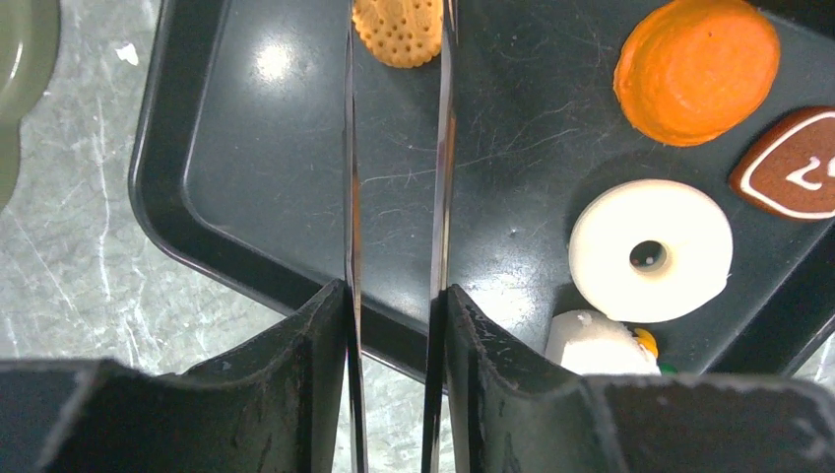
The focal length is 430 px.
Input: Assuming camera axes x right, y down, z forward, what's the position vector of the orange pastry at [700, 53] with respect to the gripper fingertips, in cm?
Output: (11.8, -9.1, 1.7)
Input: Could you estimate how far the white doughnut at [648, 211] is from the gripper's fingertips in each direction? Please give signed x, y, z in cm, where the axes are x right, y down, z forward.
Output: (10.7, -3.0, 3.5)
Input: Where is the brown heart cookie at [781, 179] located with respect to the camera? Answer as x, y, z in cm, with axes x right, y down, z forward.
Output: (16.3, -2.6, 18.7)
